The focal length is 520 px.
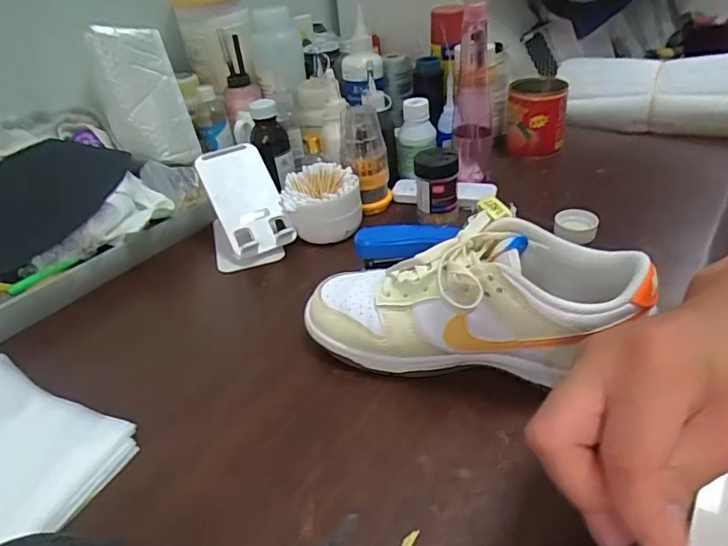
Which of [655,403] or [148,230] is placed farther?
[148,230]

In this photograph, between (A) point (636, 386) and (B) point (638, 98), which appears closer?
(A) point (636, 386)

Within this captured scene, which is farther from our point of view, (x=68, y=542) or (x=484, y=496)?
(x=484, y=496)

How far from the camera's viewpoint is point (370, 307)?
0.37 m

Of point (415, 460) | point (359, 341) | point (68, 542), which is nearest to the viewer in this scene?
point (68, 542)

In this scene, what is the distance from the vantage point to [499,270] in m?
0.31

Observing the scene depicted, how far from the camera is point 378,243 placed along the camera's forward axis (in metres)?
0.44

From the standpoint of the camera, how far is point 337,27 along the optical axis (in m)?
0.90

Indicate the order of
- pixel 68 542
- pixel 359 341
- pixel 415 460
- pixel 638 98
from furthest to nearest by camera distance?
pixel 638 98
pixel 359 341
pixel 415 460
pixel 68 542

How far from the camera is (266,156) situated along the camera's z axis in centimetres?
57.0

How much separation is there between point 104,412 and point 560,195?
1.642 feet

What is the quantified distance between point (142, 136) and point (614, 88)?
2.173 feet

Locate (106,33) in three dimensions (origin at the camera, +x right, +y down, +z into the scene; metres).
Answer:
(-0.283, -0.264, 0.573)

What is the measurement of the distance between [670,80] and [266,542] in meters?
0.77

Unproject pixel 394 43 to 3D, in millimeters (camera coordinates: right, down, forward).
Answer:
(53, -397, 899)

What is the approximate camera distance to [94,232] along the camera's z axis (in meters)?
0.53

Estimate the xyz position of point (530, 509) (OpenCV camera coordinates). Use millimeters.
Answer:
(96, 136, 298)

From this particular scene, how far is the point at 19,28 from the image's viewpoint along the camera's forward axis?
0.57 meters

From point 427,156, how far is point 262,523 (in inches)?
14.89

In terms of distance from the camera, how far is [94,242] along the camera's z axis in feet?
1.65

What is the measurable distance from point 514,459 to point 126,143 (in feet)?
1.83

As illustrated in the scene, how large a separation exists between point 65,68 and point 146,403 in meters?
0.43

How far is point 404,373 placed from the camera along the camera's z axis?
0.38 m
